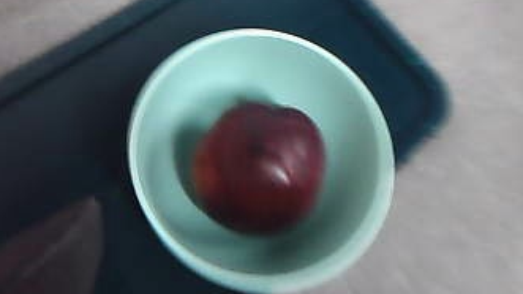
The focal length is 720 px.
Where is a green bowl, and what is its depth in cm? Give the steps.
Position in the image: (225, 68)
Endpoints: (200, 38), (323, 282)
Span in the image = √((323 − 200)² + (282 − 38)²) = 273 px
Actual span ≈ 12.7 cm
Depth = focal length × actual span ÷ span in the image = 720 × 12.7 ÷ 273 = 33.5 cm
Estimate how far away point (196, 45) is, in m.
0.35
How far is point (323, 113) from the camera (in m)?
0.37
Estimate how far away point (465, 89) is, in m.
0.45
